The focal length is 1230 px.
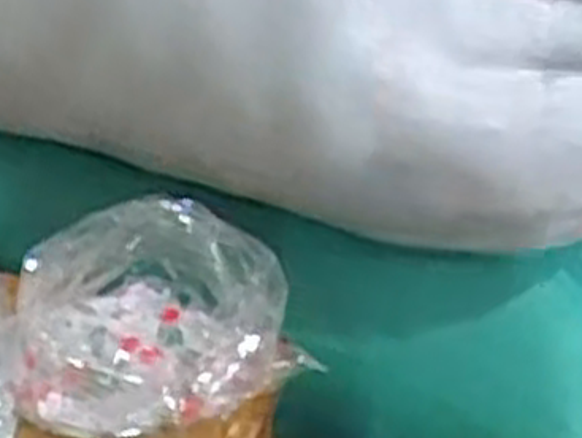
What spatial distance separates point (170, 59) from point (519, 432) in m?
0.490

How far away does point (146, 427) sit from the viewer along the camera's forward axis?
83.8cm

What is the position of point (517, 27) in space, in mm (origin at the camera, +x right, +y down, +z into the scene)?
(184, -155, 1019)

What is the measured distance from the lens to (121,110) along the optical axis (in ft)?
3.648

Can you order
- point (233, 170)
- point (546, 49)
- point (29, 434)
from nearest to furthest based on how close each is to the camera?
point (29, 434) < point (546, 49) < point (233, 170)

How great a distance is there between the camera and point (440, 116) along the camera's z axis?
104.4 centimetres

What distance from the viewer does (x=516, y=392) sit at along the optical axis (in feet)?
3.898

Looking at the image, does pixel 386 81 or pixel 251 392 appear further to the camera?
pixel 386 81

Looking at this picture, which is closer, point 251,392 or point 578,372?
point 251,392

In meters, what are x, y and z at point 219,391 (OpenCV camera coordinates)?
(-0.049, 0.117, 0.841)

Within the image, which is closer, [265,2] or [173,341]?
[173,341]

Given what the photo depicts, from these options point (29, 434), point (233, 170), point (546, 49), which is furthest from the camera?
point (233, 170)

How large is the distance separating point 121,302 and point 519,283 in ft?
1.381

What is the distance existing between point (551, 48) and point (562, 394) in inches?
13.72

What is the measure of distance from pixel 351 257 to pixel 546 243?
0.181 meters

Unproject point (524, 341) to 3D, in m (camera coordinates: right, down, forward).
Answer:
(0.214, 0.113, 1.161)

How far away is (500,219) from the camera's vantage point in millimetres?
1113

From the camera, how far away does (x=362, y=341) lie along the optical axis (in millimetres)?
1178

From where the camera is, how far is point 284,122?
107.1cm

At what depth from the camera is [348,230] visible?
1185mm

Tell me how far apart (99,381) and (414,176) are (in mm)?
381

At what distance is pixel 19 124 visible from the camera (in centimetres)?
124.0

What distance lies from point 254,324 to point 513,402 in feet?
1.293
